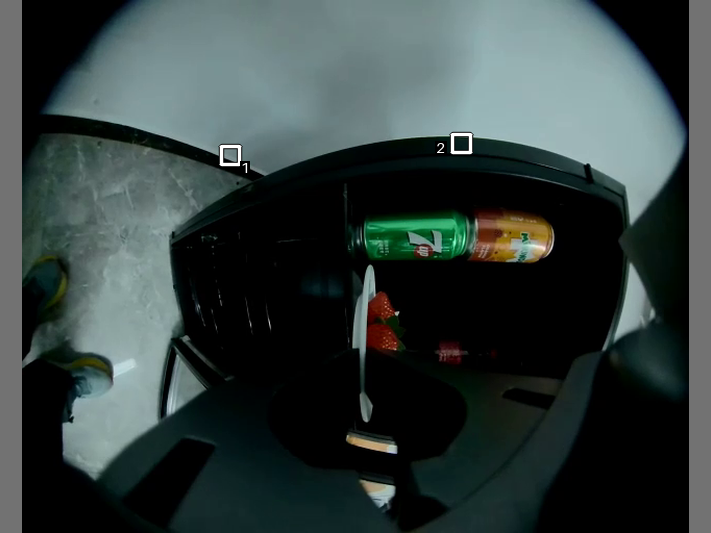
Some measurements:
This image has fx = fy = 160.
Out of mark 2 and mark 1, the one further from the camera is mark 1.
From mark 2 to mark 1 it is 78.1 cm.
